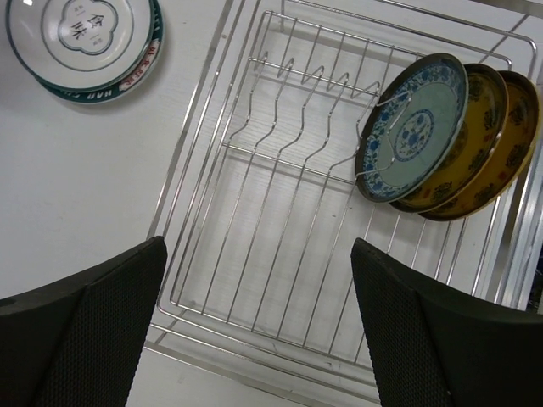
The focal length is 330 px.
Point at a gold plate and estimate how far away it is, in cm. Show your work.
Pixel: (484, 125)
Edges: (425, 210), (497, 72)
Span in the image = √((497 − 425)² + (210 − 72)²) = 156 px
True span ≈ 13.0 cm
Distance = focal length × true span ÷ span in the image = 330 × 13.0 ÷ 156 = 27.5 cm
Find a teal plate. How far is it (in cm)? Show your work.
Pixel: (422, 135)
Edges: (369, 199), (454, 57)
Span in the image = √((454 − 369)² + (199 − 57)²) = 165 px
True span ≈ 14.5 cm
Distance = focal length × true span ÷ span in the image = 330 × 14.5 ÷ 165 = 29.0 cm
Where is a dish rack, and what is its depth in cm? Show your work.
Pixel: (263, 211)
Edges: (174, 156), (506, 244)
Span in the image = √((506 − 174)² + (244 − 156)²) = 343 px
True span ≈ 41.8 cm
Distance = focal length × true span ÷ span in the image = 330 × 41.8 ÷ 343 = 40.2 cm
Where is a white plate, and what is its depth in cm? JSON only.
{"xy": [78, 44], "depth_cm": 42.7}
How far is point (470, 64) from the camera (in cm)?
30.4
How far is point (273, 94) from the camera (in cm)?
41.5
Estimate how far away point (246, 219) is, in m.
0.41
